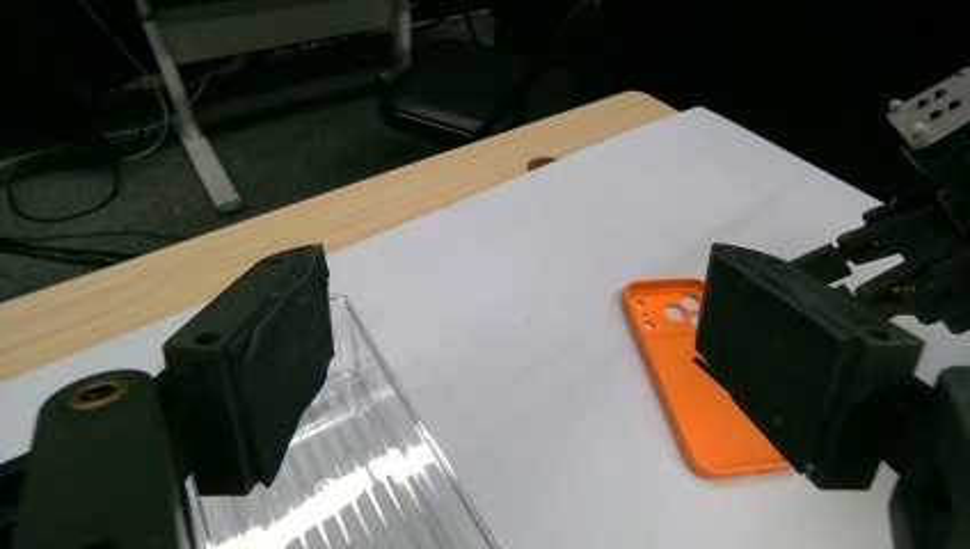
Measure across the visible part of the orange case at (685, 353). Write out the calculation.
Physical size ≈ 15.2 cm
Opposite edges: (652, 283), (741, 473)
Size in pixels = sqrt((741 - 652)^2 + (473 - 283)^2) = 210 px
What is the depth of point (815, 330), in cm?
7.3
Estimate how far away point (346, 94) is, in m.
1.832
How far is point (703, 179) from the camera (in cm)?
52.2
